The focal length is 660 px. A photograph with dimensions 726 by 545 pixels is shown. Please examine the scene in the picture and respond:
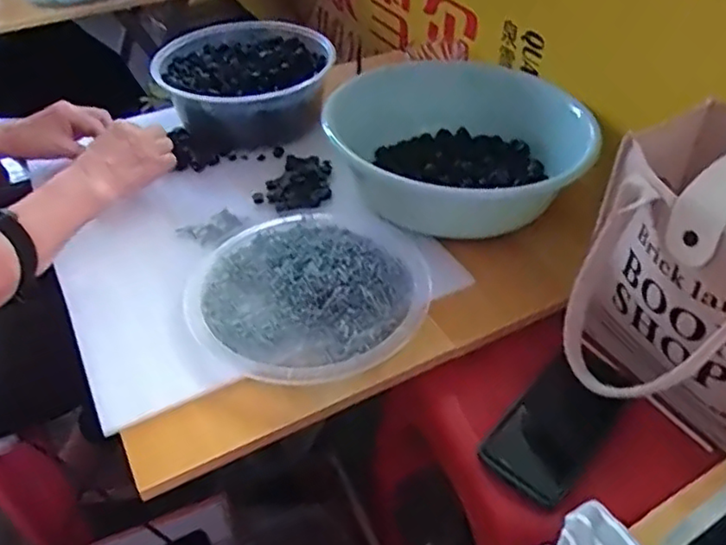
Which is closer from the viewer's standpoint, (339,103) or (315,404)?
(315,404)

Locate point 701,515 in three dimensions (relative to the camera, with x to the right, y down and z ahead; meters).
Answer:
(0.210, 0.150, 0.410)

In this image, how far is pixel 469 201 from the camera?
2.113 ft

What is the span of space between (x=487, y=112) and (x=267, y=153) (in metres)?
0.29

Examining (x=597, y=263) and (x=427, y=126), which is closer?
(x=597, y=263)

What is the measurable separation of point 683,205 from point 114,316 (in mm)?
510

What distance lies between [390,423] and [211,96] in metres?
0.48

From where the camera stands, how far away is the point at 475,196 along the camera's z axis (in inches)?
25.15

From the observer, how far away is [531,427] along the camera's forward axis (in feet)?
2.32

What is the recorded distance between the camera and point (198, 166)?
2.708ft

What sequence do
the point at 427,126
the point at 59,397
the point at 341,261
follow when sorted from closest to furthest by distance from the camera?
the point at 341,261, the point at 59,397, the point at 427,126

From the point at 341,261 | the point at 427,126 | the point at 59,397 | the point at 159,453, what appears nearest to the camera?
the point at 159,453

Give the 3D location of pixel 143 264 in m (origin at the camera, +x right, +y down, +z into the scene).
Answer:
(-0.223, -0.008, 0.672)

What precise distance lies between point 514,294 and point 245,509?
1.420ft

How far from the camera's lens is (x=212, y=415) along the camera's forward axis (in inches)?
21.92

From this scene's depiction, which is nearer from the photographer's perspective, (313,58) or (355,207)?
(355,207)

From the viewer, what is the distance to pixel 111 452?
3.082ft

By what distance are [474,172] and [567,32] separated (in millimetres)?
718

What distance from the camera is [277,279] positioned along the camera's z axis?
646mm

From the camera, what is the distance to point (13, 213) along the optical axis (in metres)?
0.62

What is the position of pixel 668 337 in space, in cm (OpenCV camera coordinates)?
(25.5, 5.4, 55.1)

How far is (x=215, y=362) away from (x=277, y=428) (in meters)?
0.09

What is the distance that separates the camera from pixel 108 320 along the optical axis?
642mm
